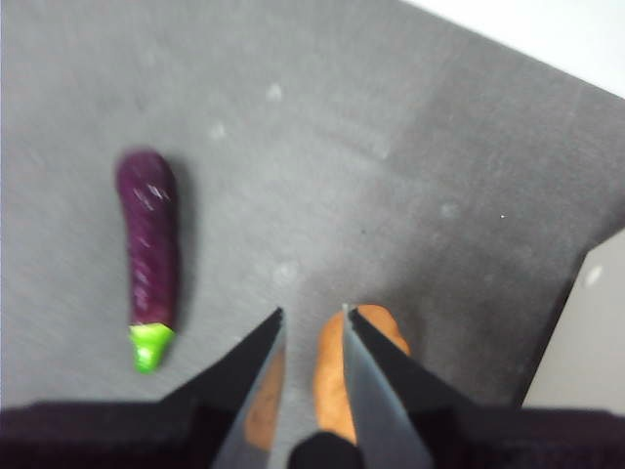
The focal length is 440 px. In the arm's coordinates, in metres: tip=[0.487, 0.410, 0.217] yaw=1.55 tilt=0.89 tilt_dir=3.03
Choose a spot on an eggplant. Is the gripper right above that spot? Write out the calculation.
Eggplant: pixel (144, 176)
Spot straight below the gripper: (284, 408)
Offset right in the picture ≈ -0.115 m
Offset up in the picture ≈ 0.154 m
Picture right, in the arm's axes = (cos(yaw), sin(yaw)) = (cos(1.55), sin(1.55)) = (0.021, 1.000)
Picture up, in the arm's axes = (-sin(yaw), cos(yaw)) = (-1.000, 0.021)
Move = offset right * picture right + offset up * picture up = -0.115 * (0.021, 1.000) + 0.154 * (-1.000, 0.021) = (-0.156, -0.112) m
Goal = tip + move = (0.487, 0.410) + (-0.156, -0.112) = (0.331, 0.298) m
Length of the move = sqrt((-0.156)^2 + (-0.112)^2) = 0.192 m
Lined up (within 0.02 m)? 0.192 >= 0.02, so no
